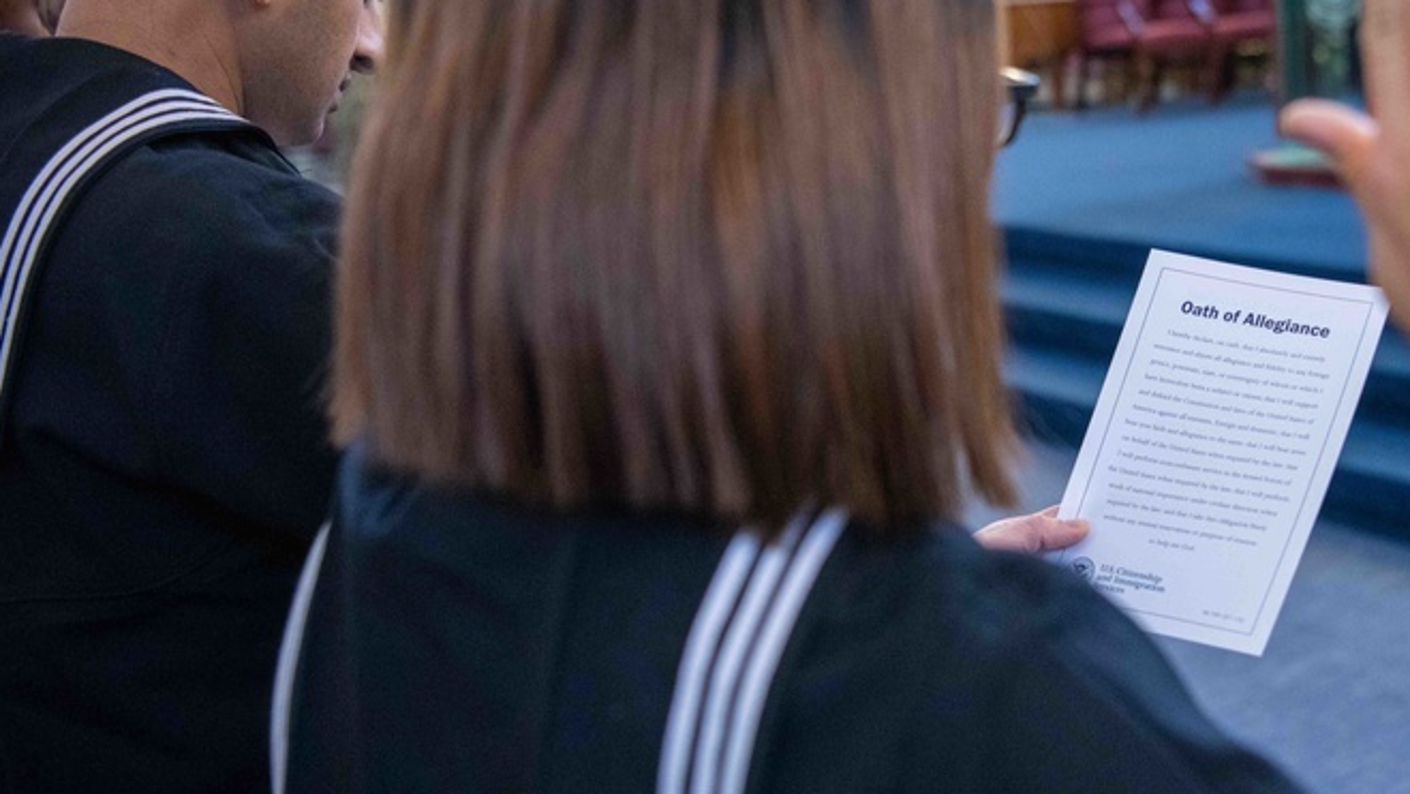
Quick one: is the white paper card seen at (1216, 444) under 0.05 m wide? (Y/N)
N
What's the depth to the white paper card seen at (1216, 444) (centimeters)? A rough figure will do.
Looks like 144 cm.
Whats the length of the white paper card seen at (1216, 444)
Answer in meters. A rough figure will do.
0.20 m, roughly.
